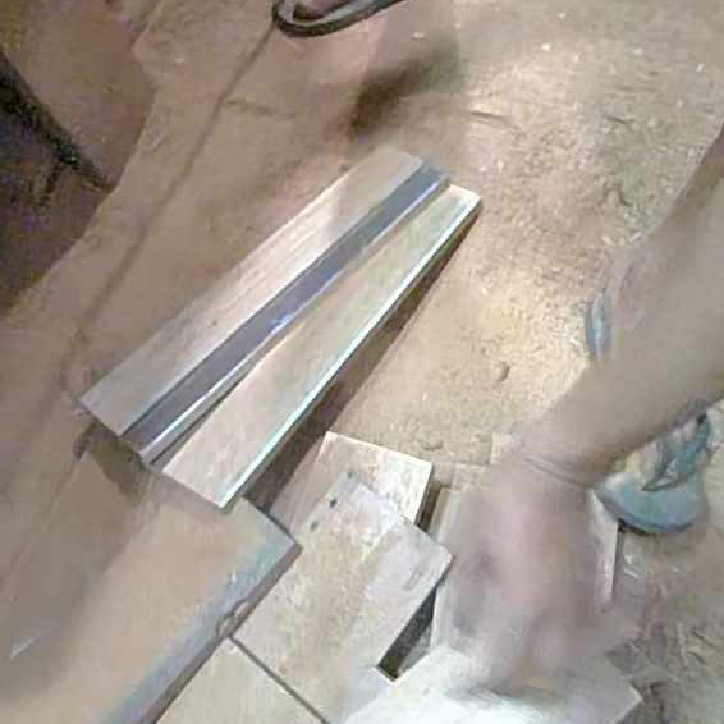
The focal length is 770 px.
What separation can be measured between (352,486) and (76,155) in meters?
0.48

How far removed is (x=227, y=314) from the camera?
0.79 m

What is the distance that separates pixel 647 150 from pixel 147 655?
0.76 m

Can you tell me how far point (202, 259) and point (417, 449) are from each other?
1.017ft

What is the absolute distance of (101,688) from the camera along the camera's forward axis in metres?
0.64

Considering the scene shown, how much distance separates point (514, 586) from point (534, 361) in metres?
0.41

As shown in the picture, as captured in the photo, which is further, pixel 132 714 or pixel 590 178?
pixel 590 178

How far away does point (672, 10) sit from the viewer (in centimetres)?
96.1

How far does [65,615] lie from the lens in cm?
69.2

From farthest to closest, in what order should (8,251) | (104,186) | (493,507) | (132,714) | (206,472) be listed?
(104,186)
(8,251)
(206,472)
(132,714)
(493,507)

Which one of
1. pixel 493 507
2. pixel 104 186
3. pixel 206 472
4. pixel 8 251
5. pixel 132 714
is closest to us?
pixel 493 507

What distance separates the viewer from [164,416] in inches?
28.31

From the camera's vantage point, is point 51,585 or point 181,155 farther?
point 181,155

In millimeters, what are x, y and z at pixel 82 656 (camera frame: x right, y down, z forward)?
(-241, 254, 665)

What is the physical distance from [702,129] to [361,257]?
0.44 m

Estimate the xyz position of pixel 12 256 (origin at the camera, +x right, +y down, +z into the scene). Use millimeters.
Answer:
(-358, -108, 793)

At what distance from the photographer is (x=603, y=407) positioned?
41.8 cm

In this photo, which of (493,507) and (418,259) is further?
(418,259)

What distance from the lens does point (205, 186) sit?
0.88 meters

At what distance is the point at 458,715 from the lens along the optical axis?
1.828 ft

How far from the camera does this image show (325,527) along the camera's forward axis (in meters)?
0.68

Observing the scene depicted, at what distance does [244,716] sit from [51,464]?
1.063 feet

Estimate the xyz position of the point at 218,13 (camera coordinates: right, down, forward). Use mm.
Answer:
(-178, -431, 954)
